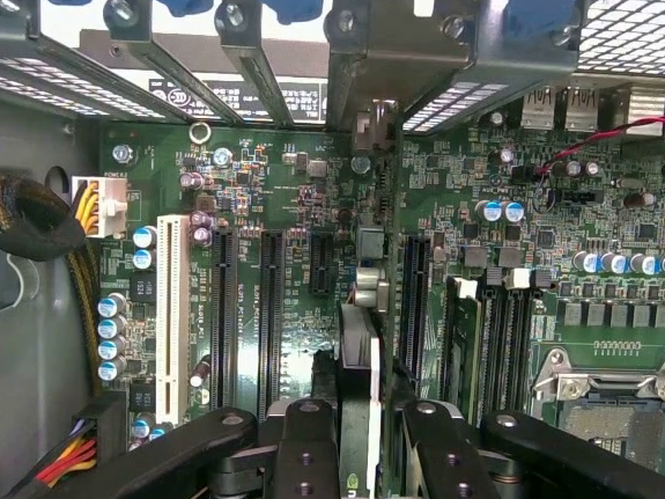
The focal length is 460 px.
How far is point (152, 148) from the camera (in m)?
0.191
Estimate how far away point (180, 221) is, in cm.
18.2
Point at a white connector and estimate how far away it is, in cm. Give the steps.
Location: (111, 207)
Edge pixels: (99, 177), (99, 237)
Apparent size = 237 − 177 = 60 px
True size ≈ 2.3 cm
Distance = focal length × true size / apparent size = 460 × 2.3 / 60 = 17.6 cm
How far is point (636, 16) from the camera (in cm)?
11.0
